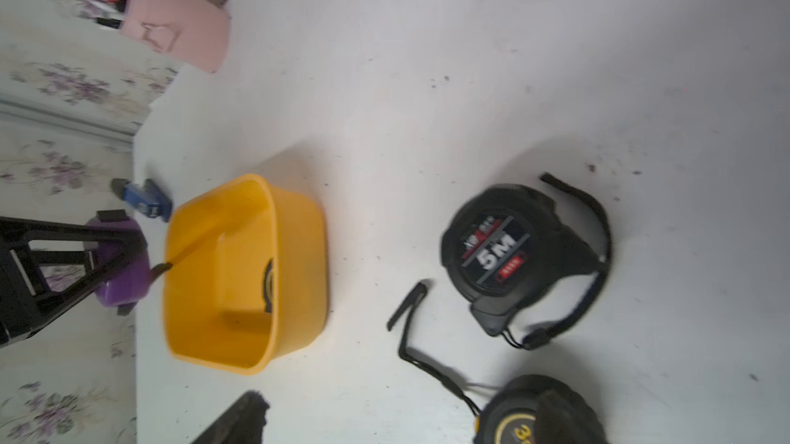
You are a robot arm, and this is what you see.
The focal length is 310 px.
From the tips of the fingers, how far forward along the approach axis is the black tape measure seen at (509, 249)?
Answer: 83 millimeters more.
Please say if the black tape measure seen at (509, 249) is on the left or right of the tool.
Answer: My answer: right.
